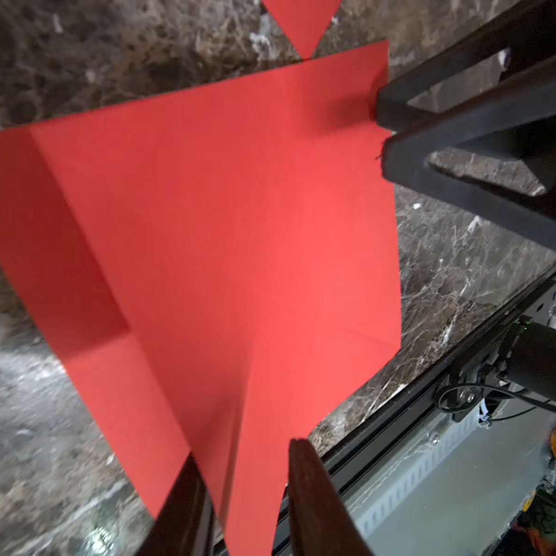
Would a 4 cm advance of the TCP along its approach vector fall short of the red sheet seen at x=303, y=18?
Yes
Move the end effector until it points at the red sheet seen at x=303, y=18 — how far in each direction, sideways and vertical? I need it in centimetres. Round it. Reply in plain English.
It needs 2 cm right and 12 cm up.
